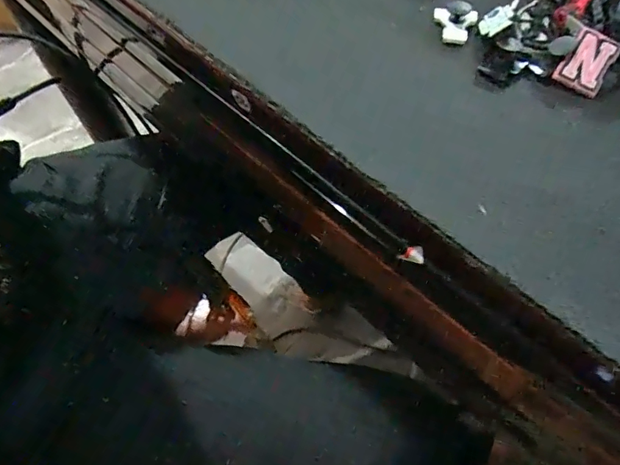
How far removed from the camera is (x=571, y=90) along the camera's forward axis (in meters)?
0.195

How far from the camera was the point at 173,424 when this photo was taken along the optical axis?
45.8cm

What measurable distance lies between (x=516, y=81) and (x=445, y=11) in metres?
0.055

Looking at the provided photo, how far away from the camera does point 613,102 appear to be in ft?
0.614

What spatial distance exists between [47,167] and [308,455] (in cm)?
38.9

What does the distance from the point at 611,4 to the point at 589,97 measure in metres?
0.046

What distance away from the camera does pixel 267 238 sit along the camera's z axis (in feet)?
1.870

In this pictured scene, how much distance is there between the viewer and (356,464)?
0.443 m

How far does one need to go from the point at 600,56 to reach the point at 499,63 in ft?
0.136

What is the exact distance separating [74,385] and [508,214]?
40.8cm

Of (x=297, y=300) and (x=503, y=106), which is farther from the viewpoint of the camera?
(x=297, y=300)

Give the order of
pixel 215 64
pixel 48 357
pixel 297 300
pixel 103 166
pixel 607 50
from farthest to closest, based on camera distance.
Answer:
1. pixel 297 300
2. pixel 103 166
3. pixel 48 357
4. pixel 215 64
5. pixel 607 50

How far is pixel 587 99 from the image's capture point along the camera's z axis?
0.639 ft

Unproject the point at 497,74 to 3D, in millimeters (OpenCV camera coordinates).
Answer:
(85, -71, 203)

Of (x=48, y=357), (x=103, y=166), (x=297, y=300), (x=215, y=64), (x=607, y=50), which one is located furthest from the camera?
(x=297, y=300)

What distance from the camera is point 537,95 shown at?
0.201 meters

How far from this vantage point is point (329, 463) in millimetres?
449

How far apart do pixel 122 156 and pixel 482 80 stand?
1.353 ft

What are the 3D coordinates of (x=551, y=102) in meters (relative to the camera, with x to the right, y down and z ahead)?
(0.108, -0.058, 0.199)

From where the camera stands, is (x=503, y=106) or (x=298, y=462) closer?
(x=503, y=106)

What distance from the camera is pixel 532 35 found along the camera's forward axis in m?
0.204

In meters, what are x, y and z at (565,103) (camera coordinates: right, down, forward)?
(0.113, -0.057, 0.196)

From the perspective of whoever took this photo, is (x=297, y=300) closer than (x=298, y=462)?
No
